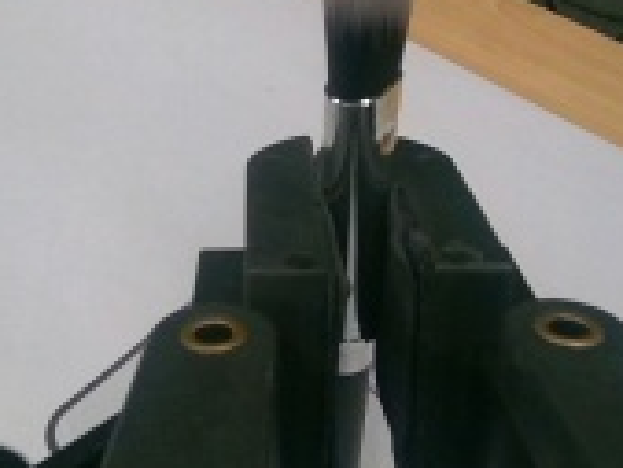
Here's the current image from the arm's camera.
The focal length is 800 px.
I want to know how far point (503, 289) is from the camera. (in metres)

Its depth is about 0.075 metres.

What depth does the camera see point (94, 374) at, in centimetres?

Roughly 30.5 centimetres from the viewpoint.

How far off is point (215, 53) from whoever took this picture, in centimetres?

About 42.0 centimetres.

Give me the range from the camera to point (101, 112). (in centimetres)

Close to 39.1 centimetres.

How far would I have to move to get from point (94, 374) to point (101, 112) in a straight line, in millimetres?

Roughly 144 millimetres in a straight line.

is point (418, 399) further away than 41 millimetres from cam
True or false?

True.

